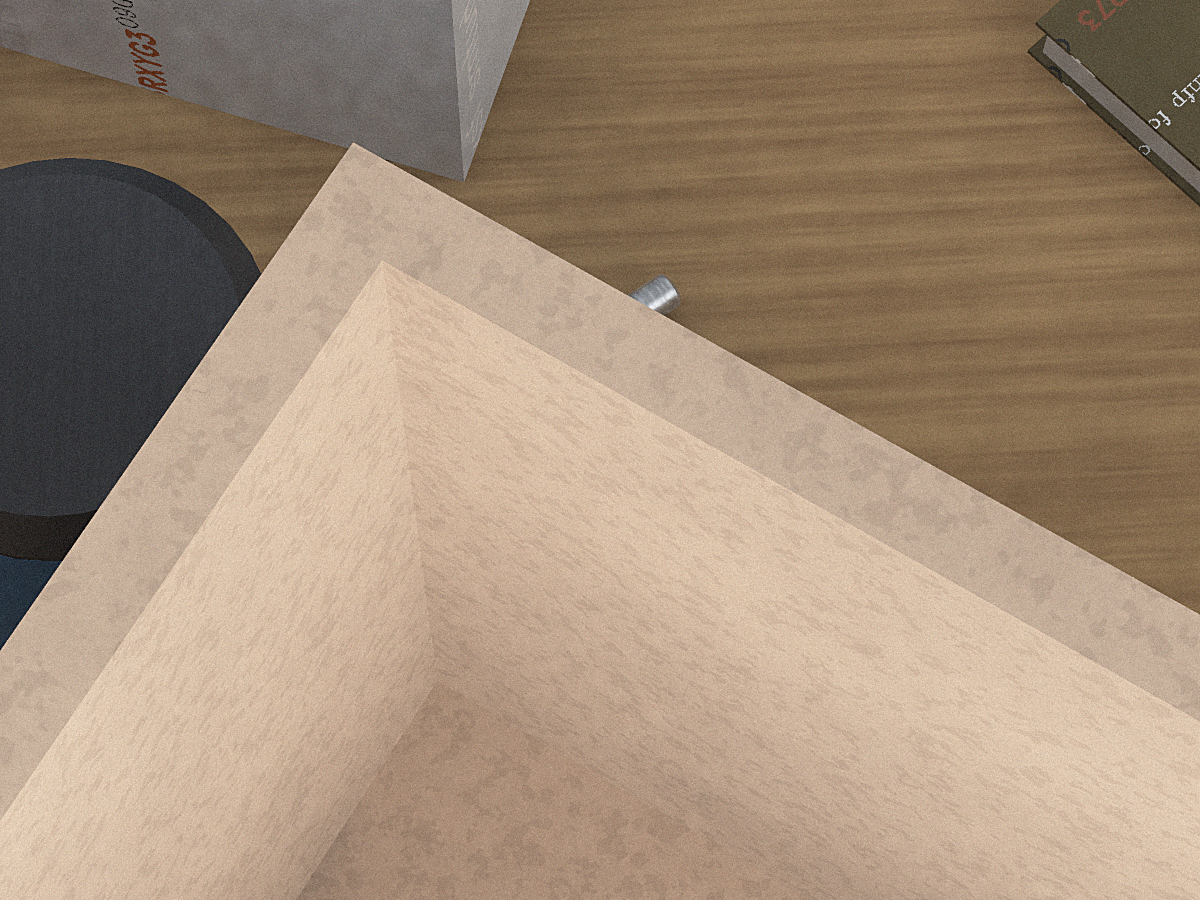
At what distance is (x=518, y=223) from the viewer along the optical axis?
1.824ft

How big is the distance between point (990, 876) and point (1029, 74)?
17.2cm

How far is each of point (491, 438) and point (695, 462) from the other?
0.041 meters

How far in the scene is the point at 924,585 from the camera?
14.25 inches

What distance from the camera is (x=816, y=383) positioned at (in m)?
0.546

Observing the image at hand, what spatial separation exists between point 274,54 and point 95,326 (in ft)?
0.456

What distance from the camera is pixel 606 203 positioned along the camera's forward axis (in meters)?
0.557

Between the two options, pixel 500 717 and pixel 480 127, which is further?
pixel 480 127

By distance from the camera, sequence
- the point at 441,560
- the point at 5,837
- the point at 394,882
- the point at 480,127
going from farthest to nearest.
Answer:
the point at 480,127 → the point at 394,882 → the point at 441,560 → the point at 5,837

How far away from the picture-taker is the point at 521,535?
1.412 feet

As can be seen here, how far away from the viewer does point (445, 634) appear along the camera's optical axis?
19.56 inches

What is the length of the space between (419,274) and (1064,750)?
93 millimetres

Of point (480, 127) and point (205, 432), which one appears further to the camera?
point (480, 127)

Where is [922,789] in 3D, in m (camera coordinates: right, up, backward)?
(0.042, -0.044, -0.429)

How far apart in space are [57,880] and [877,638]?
98mm

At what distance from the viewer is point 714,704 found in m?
0.449

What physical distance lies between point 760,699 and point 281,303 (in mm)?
101

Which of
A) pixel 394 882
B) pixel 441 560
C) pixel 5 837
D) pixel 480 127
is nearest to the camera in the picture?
pixel 5 837

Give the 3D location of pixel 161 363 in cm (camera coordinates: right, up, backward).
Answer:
(-5.3, 1.0, -40.3)

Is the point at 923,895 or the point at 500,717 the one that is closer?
the point at 923,895

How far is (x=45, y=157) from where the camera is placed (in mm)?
559

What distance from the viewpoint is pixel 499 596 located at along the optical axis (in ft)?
1.515

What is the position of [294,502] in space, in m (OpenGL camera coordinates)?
(-0.036, -0.006, -0.388)
